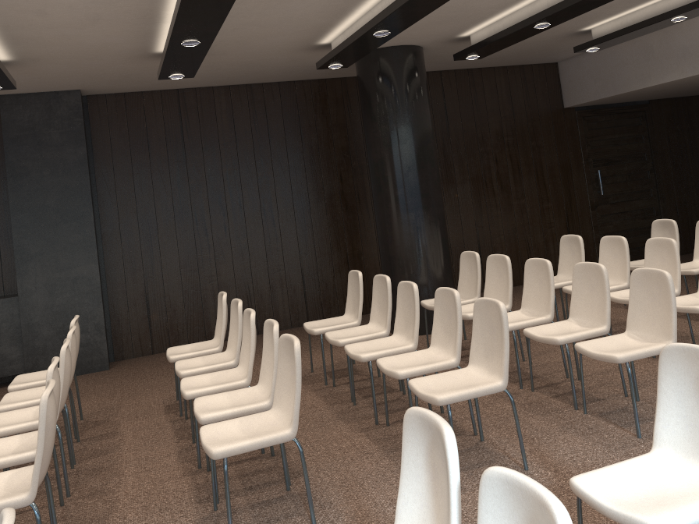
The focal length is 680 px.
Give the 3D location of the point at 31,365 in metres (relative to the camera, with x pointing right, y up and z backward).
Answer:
(-3.41, -1.09, -7.56)

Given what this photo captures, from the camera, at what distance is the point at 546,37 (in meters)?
7.83

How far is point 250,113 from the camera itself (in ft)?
28.0

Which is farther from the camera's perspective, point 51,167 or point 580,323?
point 51,167

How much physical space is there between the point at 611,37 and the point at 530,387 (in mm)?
4118

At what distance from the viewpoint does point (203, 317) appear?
335 inches

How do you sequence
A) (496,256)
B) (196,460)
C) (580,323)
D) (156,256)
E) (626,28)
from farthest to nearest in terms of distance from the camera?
1. (156,256)
2. (626,28)
3. (496,256)
4. (580,323)
5. (196,460)

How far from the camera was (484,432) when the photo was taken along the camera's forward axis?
4611mm

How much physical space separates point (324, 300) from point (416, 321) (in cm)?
397

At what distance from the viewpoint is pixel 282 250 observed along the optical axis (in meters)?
8.77

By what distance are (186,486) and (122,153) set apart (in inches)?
191

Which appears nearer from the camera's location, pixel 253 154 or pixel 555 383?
pixel 555 383

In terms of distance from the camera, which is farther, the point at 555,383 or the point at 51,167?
the point at 51,167

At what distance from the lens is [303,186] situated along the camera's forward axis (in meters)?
8.81

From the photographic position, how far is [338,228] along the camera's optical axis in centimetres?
900

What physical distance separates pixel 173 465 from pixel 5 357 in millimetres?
3786

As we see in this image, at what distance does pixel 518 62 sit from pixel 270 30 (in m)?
4.86

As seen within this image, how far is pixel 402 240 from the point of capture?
24.6ft

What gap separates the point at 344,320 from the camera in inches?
255

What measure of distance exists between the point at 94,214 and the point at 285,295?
2519 millimetres

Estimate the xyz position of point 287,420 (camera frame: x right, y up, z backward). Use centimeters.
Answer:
(-33, -82, -378)

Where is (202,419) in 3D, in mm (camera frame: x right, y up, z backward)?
(-834, -876, -4050)

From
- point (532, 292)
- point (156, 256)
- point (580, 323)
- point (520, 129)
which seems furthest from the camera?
point (520, 129)
